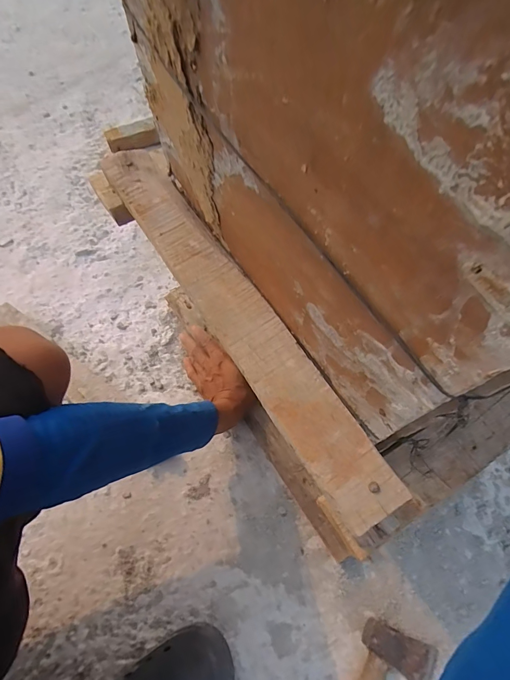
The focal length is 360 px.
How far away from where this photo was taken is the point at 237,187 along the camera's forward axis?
26.2 centimetres

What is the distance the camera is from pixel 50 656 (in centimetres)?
47.3

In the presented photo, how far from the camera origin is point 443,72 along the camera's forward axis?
9.9 cm

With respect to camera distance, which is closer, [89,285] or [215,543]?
[215,543]

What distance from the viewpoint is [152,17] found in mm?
227

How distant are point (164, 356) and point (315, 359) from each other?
39.4 cm

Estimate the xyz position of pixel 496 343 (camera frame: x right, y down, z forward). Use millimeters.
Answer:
(89, 1, 134)

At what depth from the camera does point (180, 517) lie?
1.763 ft

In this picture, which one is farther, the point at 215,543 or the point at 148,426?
the point at 215,543

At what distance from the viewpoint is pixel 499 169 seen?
0.10 meters

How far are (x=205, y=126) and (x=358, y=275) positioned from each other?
0.504 ft

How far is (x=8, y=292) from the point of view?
71.9 cm

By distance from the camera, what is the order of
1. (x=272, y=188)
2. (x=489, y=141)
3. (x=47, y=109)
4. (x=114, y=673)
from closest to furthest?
(x=489, y=141) → (x=272, y=188) → (x=114, y=673) → (x=47, y=109)

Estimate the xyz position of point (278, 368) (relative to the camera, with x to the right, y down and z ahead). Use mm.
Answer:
(21, 25, 315)

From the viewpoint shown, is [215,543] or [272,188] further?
[215,543]

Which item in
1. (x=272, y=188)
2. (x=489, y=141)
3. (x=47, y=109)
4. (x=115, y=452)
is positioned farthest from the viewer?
(x=47, y=109)

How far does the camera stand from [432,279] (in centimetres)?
14.5

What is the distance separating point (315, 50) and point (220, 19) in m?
0.07

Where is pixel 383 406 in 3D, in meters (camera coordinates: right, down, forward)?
(0.090, 0.047, 0.253)

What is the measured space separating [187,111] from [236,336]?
0.17m

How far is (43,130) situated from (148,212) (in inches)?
32.22

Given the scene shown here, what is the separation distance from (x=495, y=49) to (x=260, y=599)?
1.917ft

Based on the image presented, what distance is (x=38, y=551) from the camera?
526 mm
